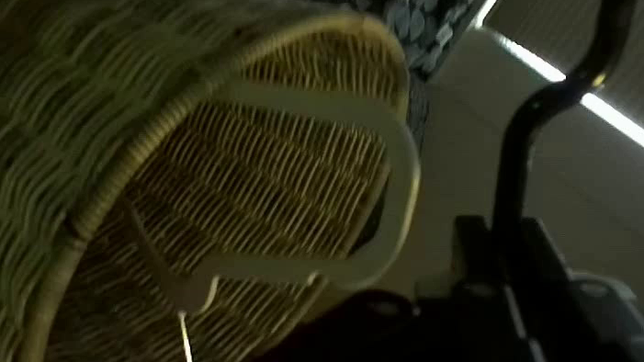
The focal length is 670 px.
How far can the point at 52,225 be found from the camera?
0.24 m

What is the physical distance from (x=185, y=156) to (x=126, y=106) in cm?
23.8

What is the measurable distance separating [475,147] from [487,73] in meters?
0.16

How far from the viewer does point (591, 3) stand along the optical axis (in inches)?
48.63

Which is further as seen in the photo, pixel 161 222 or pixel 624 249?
pixel 624 249

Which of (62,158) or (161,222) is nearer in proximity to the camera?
(62,158)

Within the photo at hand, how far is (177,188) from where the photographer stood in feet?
1.57

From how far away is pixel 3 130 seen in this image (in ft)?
0.88

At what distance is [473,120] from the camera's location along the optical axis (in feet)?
4.62

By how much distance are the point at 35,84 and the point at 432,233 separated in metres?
1.30

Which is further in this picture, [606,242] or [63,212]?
[606,242]

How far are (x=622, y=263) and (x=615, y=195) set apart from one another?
13.9 cm

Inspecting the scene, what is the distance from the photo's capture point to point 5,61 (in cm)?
28.5

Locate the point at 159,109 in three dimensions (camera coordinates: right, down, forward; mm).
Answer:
(-56, -25, 240)

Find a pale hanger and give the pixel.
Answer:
[403,197]

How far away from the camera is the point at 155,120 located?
0.24 m

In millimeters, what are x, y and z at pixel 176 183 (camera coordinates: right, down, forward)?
(-101, 2, 481)

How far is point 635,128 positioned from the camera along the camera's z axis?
1.23 meters
